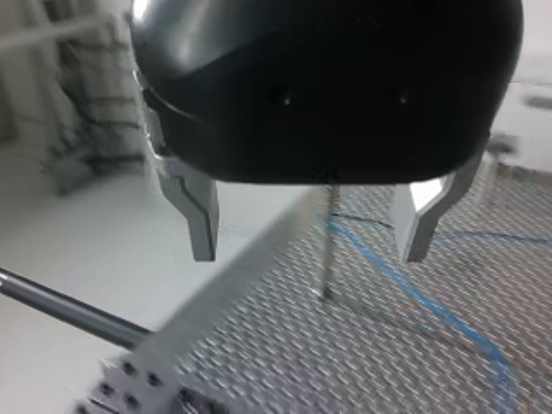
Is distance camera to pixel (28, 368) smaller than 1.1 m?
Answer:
nope
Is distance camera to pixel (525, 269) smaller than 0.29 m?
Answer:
nope
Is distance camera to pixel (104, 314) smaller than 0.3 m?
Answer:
nope
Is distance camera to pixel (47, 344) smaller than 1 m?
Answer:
nope
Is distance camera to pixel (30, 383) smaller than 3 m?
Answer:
yep
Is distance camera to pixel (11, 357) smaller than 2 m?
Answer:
yep
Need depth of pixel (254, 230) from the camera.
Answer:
1.90 m
